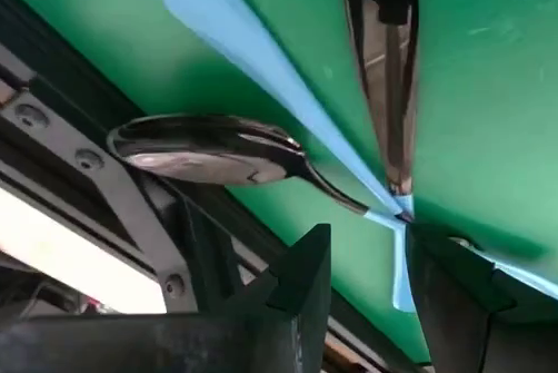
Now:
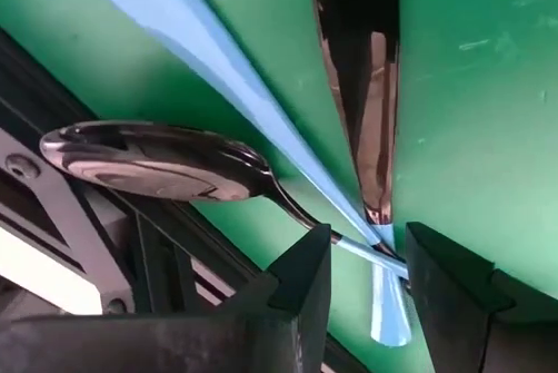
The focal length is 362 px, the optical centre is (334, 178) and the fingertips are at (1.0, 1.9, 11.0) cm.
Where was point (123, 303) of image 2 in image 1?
[181, 277]
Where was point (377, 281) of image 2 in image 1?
[399, 247]
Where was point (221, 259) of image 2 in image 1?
[254, 237]
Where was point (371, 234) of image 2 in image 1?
[394, 205]
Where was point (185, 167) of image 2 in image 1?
[229, 154]
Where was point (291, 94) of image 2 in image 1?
[321, 81]
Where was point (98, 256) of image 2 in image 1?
[156, 239]
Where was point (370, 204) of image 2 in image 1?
[392, 179]
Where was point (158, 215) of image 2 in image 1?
[198, 200]
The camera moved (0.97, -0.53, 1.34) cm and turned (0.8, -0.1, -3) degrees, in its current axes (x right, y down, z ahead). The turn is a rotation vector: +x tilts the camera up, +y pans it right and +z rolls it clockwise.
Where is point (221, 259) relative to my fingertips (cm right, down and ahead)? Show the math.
In image 1: (254, 237)
Lens distortion: small
Corrected for the turn = (254, 237) rotated by (-0.8, 0.1, 3) degrees = (251, 238)
Disparity in x = 251 − 221 = 30 px
Pixels from centre = 251 − 334 = -83 px
Depth = (focal length × move right − pixels from centre × move ahead) ÷ disparity = (362 × 0.97 − (-83) × 1.34) ÷ 30 = (351.14 − (-111.22)) ÷ 30 = 462.36 ÷ 30 = 15.4 cm
Right of the camera = (x − centre x) × depth ÷ focal length = (221 − 334) × 15.4 ÷ 362 = -4.8 cm
Down from the camera = (y − centre y) × depth ÷ focal length = (259 − 178) × 15.4 ÷ 362 = 3.4 cm
From the fingertips = (right, down, depth) − fingertips = (-4.8, 3.4, 15.4) − (1.0, 1.9, 11.0) = (-5.8, 1.5, 4.4) cm
Between the fingers? no
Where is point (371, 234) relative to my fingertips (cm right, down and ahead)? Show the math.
In image 1: (394, 205)
Lens distortion: small
Corrected for the turn = (394, 205) rotated by (-0.8, 0.1, 3) degrees = (393, 213)
Disparity in x = 393 − 371 = 22 px
Pixels from centre = 393 − 334 = 59 px
Depth = (focal length × move right − pixels from centre × move ahead) ÷ disparity = (362 × 0.97 − 59 × 1.34) ÷ 22 = (351.14 − 79.06) ÷ 22 = 272.08 ÷ 22 = 12.4 cm
Right of the camera = (x − centre x) × depth ÷ focal length = (371 − 334) × 12.4 ÷ 362 = 1.3 cm
Down from the camera = (y − centre y) × depth ÷ focal length = (234 − 178) × 12.4 ÷ 362 = 1.9 cm
From the fingertips = (right, down, depth) − fingertips = (1.3, 1.9, 12.4) − (1.0, 1.9, 11.0) = (0.3, 0.0, 1.4) cm
Between the fingers? maybe
